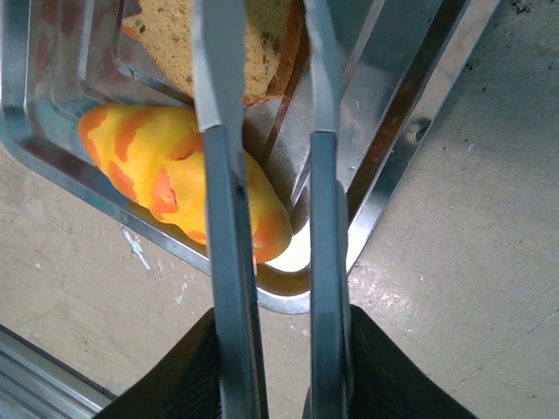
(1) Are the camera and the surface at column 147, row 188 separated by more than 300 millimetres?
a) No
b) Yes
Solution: a) No
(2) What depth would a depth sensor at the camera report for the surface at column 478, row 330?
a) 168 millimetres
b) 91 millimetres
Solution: a) 168 millimetres
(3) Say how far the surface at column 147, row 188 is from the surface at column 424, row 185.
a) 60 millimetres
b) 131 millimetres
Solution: b) 131 millimetres
